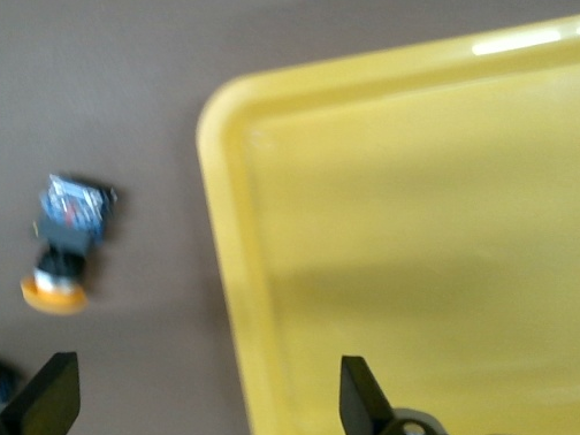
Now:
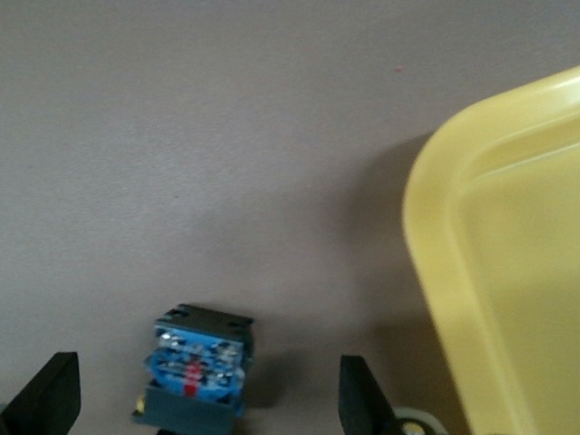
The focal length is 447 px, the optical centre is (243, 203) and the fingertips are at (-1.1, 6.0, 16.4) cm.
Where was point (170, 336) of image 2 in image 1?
[58, 187]
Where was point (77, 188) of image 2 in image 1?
[8, 89]
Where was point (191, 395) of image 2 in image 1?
[68, 226]
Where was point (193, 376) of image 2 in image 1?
[70, 215]
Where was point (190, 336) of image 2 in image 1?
[70, 189]
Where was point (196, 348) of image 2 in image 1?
[73, 197]
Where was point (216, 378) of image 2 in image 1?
[85, 218]
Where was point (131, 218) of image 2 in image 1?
[43, 112]
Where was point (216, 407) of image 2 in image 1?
[83, 235]
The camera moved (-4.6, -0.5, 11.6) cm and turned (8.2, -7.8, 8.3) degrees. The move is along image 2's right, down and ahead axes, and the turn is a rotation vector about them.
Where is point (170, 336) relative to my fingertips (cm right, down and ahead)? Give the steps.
In image 1: (58, 187)
Lens distortion: small
Without the rotation = (58, 187) rotated by (-8.2, 7.8, -8.3) degrees = (129, 272)
Parallax in y = 272 - 336 = -64 px
Pixels from centre = 272 - 203 = 69 px
Depth = (focal length × move down - pixels from centre × move ahead) / parallax = (447 × (-0.5) - 69 × 11.6) / (-64) = (-223.5 - 800.4) / (-64) = -1023.9 / (-64) = 16.0 cm
Right of the camera = (x - centre x) × depth / focal length = (170 - 243) × 16.0 / 447 = -2.6 cm
Down from the camera = (y - centre y) × depth / focal length = (336 - 203) × 16.0 / 447 = 4.8 cm
Offset = (right, down, depth) - fingertips = (-2.6, 4.8, 16.0) - (-1.1, 6.0, 16.4) = (-1.5, -1.2, -0.4) cm
Would the fingertips close on that exact spot? maybe
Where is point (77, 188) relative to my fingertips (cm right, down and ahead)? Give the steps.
In image 1: (8, 89)
Lens distortion: small
Without the rotation = (8, 89) rotated by (-8.2, 7.8, -8.3) degrees = (76, 188)
Parallax in x = 76 - 77 = -1 px, too small to triangulate
Depth ≈ 19.7 cm
Right of the camera = (x - centre x) × depth / focal length = (77 - 243) × 19.7 / 447 = -7.3 cm
Down from the camera = (y - centre y) × depth / focal length = (188 - 203) × 19.7 / 447 = -0.7 cm
Offset = (right, down, depth) - fingertips = (-7.3, -0.7, 19.7) - (-1.1, 6.0, 16.4) = (-6.2, -6.7, 3.3) cm
Would the fingertips close on that exact spot? no
